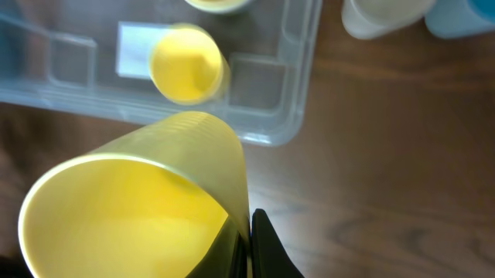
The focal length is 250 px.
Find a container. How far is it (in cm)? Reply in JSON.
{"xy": [67, 80], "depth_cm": 37.6}
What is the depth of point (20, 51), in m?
0.380
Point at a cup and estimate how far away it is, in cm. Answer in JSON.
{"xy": [189, 70], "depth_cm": 26.3}
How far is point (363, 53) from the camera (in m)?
0.308
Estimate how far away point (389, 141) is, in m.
0.316
